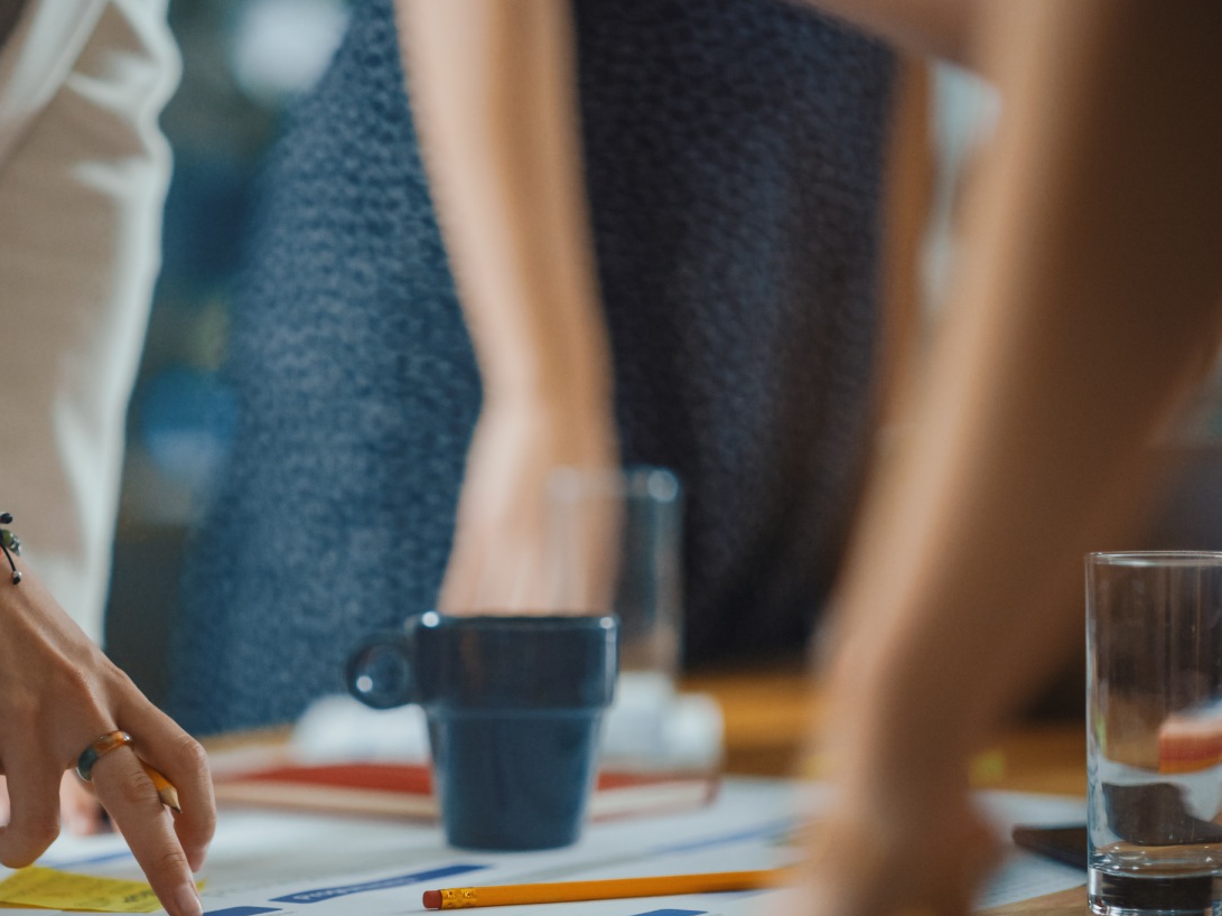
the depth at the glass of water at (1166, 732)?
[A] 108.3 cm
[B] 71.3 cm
[A] 108.3 cm
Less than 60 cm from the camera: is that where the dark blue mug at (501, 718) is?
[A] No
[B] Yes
[A] No
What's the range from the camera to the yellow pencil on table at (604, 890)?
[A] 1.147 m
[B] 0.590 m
[A] 1.147 m
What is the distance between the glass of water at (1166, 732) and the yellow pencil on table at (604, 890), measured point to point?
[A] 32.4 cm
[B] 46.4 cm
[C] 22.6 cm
[C] 22.6 cm
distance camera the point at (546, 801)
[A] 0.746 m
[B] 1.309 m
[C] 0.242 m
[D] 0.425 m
[B] 1.309 m
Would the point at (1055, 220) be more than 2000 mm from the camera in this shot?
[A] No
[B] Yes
[A] No
